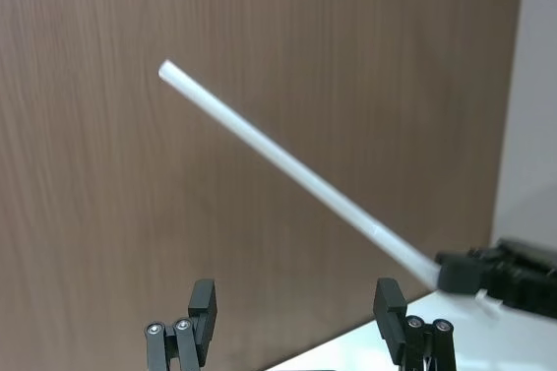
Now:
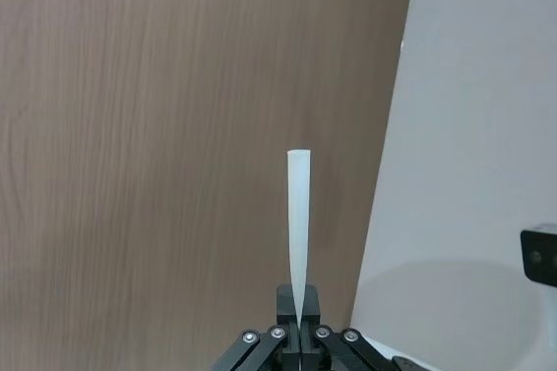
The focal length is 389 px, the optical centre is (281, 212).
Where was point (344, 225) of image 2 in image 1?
[475, 146]
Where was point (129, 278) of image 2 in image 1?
[258, 200]
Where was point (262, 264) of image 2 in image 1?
[385, 188]
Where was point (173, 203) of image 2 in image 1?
[290, 125]
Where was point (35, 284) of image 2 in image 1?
[181, 203]
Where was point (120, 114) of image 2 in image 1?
[231, 40]
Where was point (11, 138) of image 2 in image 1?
[146, 71]
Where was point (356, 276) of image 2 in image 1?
[494, 203]
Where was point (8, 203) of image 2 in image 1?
[151, 130]
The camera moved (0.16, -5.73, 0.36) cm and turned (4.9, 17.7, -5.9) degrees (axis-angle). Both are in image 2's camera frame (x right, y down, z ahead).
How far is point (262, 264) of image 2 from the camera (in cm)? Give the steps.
In image 1: (385, 188)
Lens distortion: small
With the camera's turn undone = (385, 188) rotated by (-4.9, -17.7, 5.9) degrees = (263, 226)
Disparity in y = 226 - 264 = -38 px
Pixels from centre = 226 - 212 = 14 px
Depth = (focal length * move down - pixels from centre * move ahead) / disparity = (389 * (-5.73) - 14 * 0.36) / (-38) = (-2228.97 - 5.04) / (-38) = -2234.01 / (-38) = 58.8 cm
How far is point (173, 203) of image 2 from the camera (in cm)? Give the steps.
In image 1: (290, 125)
Lens distortion: small
With the camera's turn undone = (290, 125) rotated by (-4.9, -17.7, 5.9) degrees = (175, 152)
Disparity in y = 152 - 203 = -51 px
Pixels from centre = 152 - 212 = -60 px
Depth = (focal length * move down - pixels from centre * move ahead) / disparity = (389 * (-5.73) - (-60) * 0.36) / (-51) = (-2228.97 - (-21.6)) / (-51) = -2207.37 / (-51) = 43.3 cm
